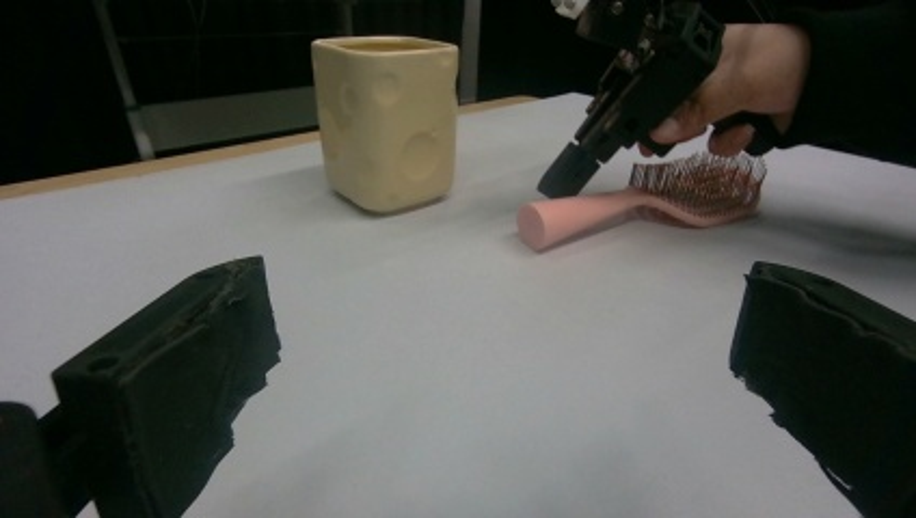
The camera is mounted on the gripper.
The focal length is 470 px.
Determine whether the cup is wider than 20 centimetres. Reply YES or NO.
NO
Find the depth of the cup. Give it in centimeters. Round it. Digits only.
30
Camera-to-brush range, in centimeters? Round it. Digits only.
34
